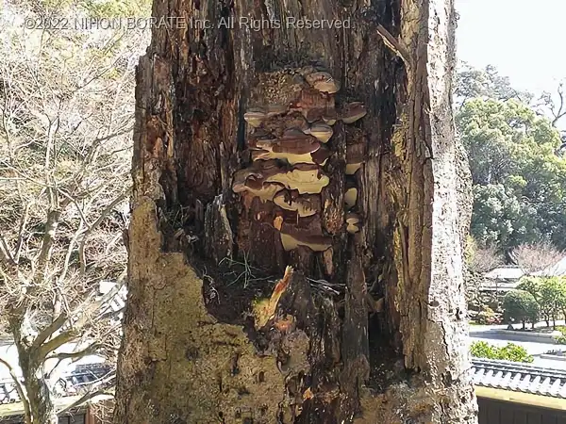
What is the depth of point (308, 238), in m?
1.496
